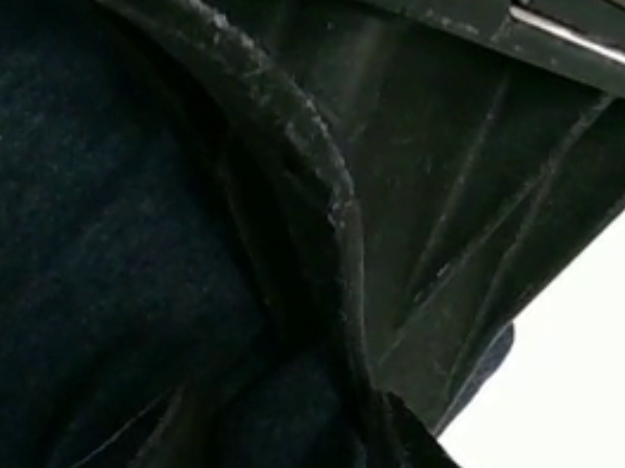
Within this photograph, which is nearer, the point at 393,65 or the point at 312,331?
the point at 393,65

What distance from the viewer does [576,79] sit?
0.114 meters

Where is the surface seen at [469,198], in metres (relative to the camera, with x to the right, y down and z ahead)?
(0.022, -0.005, 0.131)

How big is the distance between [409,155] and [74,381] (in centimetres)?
6.6

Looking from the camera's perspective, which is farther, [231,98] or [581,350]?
[581,350]

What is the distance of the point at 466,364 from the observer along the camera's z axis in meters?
0.156

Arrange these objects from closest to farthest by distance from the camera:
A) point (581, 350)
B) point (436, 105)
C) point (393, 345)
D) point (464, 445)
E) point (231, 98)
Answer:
point (231, 98) → point (436, 105) → point (393, 345) → point (464, 445) → point (581, 350)

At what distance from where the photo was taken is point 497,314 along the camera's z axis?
0.503 feet

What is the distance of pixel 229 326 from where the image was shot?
16.3cm

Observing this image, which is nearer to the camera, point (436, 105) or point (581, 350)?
point (436, 105)

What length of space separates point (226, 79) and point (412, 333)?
68 millimetres

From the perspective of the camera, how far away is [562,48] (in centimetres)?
10.8

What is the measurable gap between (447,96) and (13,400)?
0.079m

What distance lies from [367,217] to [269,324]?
0.049m

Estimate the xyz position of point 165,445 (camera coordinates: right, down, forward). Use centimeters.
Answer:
(-1.9, 2.7, 11.6)

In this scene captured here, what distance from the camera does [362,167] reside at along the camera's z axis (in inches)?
4.53

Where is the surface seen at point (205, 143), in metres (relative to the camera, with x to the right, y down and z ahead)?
(-0.016, -0.013, 0.137)

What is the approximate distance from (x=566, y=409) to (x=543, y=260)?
0.099m

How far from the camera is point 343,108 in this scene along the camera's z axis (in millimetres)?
102

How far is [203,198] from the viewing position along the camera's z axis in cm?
16.6

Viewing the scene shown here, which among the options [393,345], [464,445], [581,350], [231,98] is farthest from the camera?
[581,350]

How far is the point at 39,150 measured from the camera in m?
0.152

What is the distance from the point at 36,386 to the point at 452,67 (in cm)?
7.9
